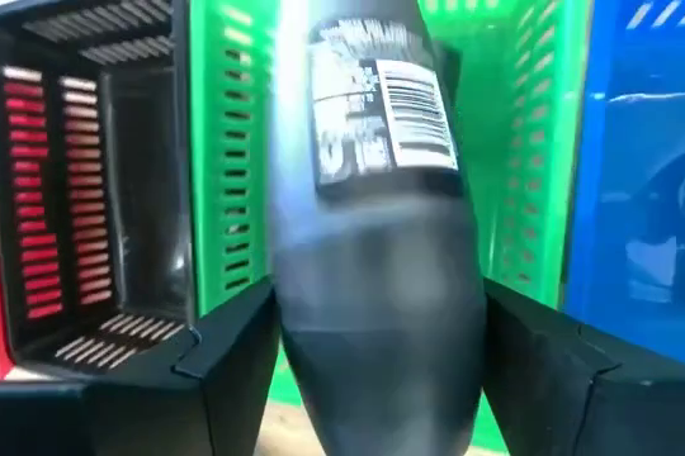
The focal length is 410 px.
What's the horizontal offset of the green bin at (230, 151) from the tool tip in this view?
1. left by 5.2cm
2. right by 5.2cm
1.

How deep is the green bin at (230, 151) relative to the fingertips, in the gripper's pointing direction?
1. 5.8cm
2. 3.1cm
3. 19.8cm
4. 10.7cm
1.

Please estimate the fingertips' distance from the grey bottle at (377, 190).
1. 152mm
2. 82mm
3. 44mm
3.

